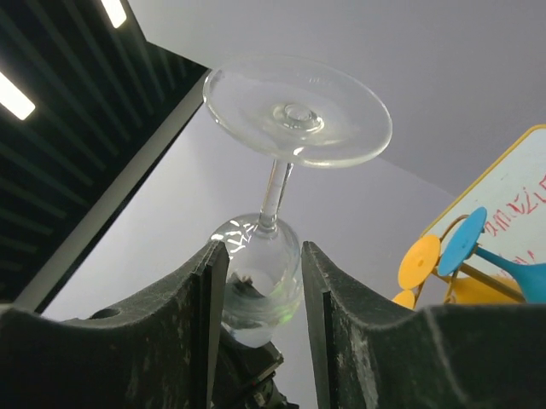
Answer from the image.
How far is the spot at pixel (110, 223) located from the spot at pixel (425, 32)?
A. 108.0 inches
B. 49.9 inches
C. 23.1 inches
A. 108.0 inches
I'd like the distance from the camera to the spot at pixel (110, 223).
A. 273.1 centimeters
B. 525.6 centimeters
A. 273.1 centimeters
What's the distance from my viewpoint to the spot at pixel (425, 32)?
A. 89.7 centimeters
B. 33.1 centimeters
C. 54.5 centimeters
C. 54.5 centimeters
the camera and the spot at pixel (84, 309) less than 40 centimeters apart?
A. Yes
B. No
B. No
